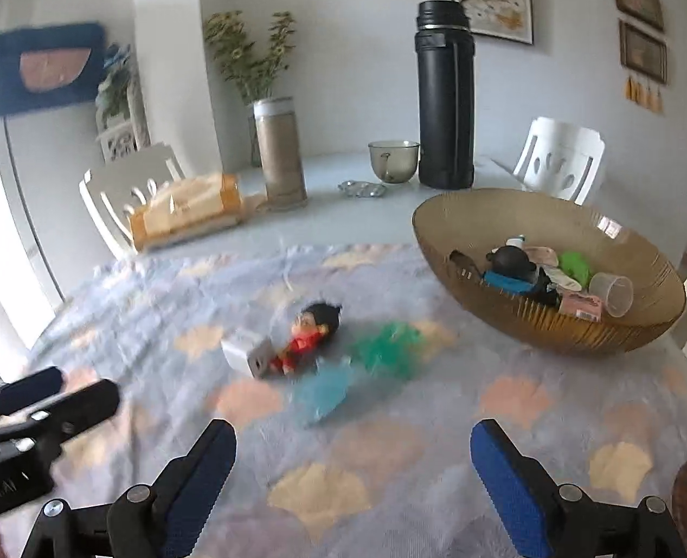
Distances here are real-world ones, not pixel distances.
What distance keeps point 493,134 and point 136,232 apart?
3.325 ft

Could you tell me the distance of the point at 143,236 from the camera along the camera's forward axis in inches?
18.46

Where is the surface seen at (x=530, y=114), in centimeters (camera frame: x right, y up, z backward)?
(59.0, 56.4, -87.6)

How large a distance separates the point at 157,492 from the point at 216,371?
0.623 ft

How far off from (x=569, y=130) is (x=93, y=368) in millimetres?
963

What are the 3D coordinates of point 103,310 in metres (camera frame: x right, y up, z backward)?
(-0.301, -0.027, -0.340)

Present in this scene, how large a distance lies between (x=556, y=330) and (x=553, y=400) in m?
0.058

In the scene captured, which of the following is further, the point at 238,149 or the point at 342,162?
the point at 238,149

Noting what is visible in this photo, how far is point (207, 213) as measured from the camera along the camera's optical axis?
0.489 metres

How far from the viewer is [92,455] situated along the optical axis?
0.560 ft

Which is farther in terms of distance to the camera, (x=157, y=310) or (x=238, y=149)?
(x=238, y=149)

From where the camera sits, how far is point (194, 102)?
79.7cm

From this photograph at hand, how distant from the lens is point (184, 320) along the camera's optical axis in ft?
1.001

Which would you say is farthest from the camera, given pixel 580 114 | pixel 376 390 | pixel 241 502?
pixel 580 114

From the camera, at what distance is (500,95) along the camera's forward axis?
0.864m

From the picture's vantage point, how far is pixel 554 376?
0.672 feet

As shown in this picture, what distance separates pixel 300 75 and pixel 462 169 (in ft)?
2.100

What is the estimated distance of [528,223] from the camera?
357 mm

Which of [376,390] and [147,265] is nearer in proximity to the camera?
[376,390]

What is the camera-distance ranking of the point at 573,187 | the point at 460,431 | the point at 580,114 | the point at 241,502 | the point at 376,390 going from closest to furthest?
the point at 241,502
the point at 460,431
the point at 376,390
the point at 573,187
the point at 580,114

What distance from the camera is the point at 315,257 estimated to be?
15.28 inches

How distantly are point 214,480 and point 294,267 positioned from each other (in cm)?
30.1

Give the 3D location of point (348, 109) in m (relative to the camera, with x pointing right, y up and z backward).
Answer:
(0.014, 0.533, -0.952)
